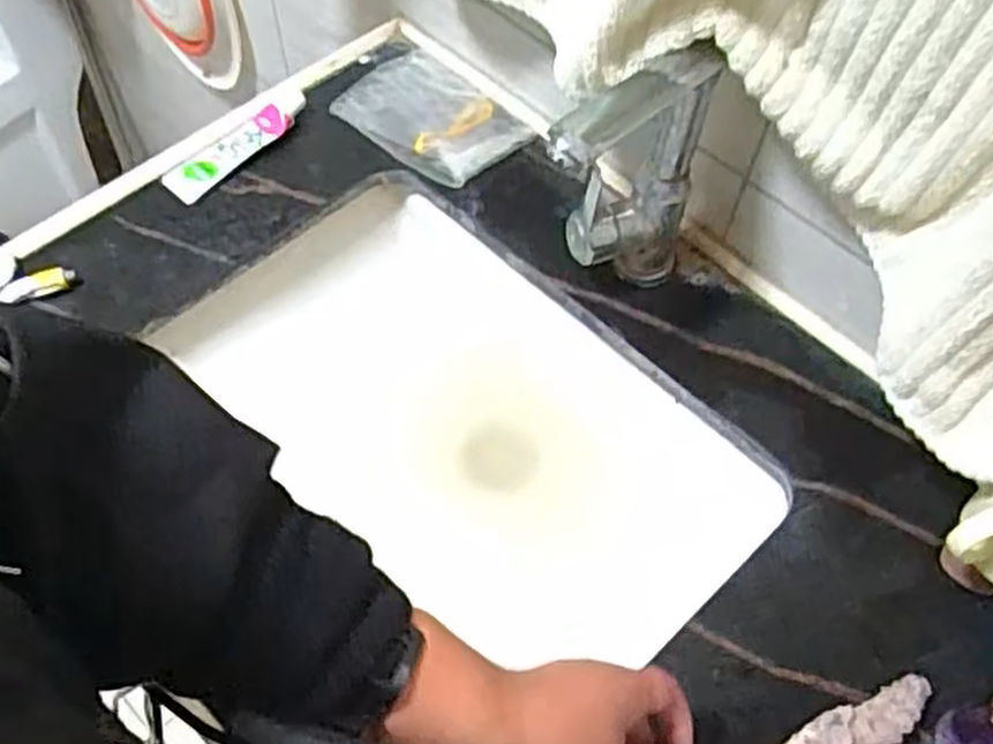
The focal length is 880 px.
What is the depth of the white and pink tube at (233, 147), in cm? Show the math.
Edges: (172, 194), (304, 95)
True span ≈ 13.8 cm
Span in pixels = √((304 − 172)² + (194 − 95)²) = 165 px
Depth = focal length × true span ÷ span in pixels = 880 × 13.8 ÷ 165 = 73.6 cm
